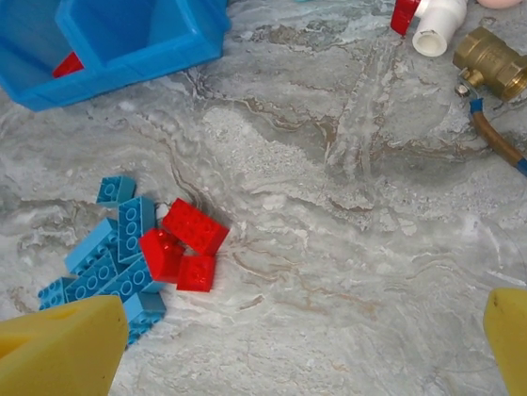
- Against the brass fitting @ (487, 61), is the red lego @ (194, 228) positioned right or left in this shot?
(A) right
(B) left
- (B)
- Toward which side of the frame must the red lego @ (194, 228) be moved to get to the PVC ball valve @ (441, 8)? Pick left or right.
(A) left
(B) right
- (B)
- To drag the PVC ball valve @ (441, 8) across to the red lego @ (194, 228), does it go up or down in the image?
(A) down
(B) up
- (A)
